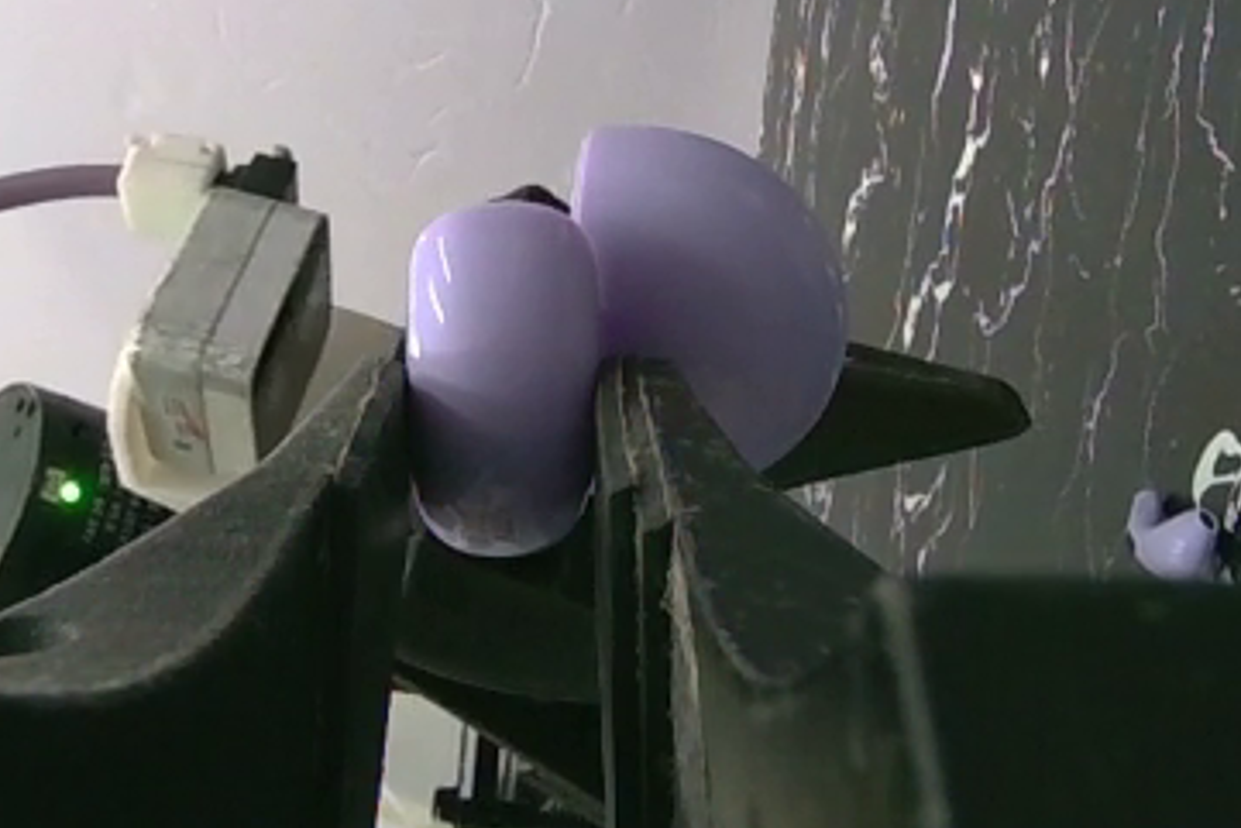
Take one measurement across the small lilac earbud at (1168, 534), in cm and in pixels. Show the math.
True size ≈ 1.9 cm
Edge pixels: (1129, 534), (1222, 534)
Size in pixels = 1222 - 1129 = 93 px
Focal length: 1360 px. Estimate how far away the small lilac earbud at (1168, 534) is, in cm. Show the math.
Depth = focal length * true size / size in pixels = 1360 * 1.9 / 93 = 27.8 cm
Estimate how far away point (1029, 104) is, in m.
0.39
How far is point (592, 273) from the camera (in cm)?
13.8
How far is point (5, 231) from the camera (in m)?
0.85
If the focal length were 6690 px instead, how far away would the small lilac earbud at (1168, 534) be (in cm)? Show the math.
Depth = focal length * true size / size in pixels = 6690 * 1.9 / 93 = 136.7 cm
